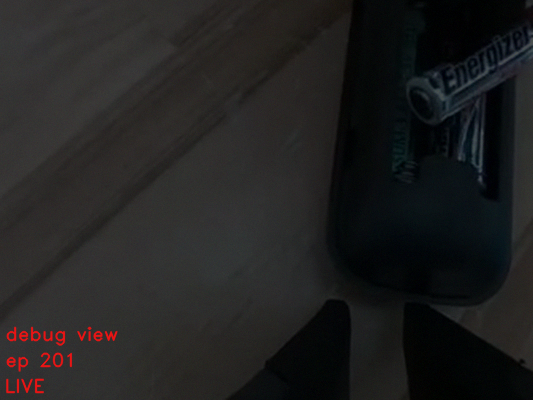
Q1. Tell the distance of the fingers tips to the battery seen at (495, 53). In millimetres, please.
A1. 63

